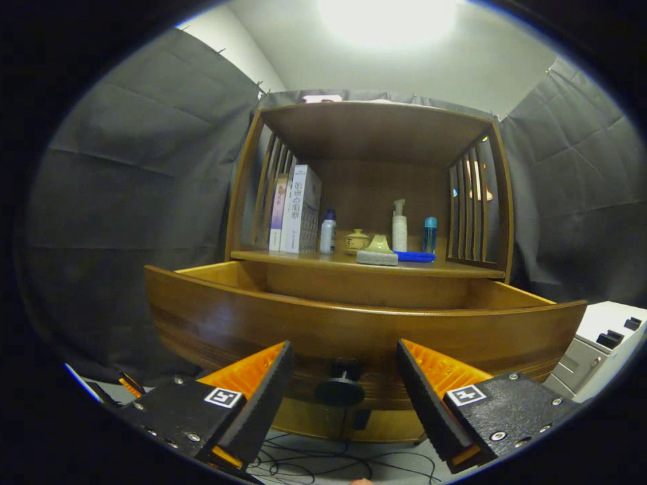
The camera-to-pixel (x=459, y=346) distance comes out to thirteen centimetres.
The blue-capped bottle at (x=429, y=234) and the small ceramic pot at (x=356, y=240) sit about twenty-two centimetres from each other.
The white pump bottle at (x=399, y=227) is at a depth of sixty-two centimetres.
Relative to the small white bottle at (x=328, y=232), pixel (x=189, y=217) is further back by twenty-nine centimetres.
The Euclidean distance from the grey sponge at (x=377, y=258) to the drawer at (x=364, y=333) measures twenty-five centimetres.
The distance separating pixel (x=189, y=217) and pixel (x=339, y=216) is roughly seventy centimetres.
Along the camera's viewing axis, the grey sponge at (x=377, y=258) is thirty-seven centimetres out.
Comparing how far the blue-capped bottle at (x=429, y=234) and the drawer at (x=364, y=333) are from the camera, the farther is the blue-capped bottle.
